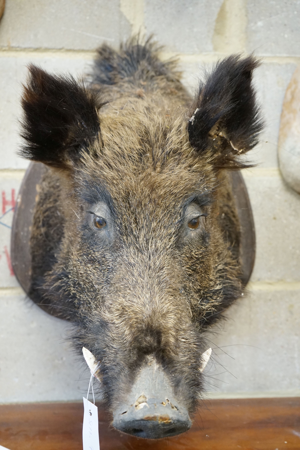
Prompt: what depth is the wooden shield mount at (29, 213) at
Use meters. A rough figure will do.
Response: ~0.94 m

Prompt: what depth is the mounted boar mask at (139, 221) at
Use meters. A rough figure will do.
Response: ~0.72 m

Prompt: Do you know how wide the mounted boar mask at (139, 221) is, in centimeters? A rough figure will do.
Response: ~32 cm

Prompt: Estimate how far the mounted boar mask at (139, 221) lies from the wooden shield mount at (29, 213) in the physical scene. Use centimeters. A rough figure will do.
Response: ~30 cm

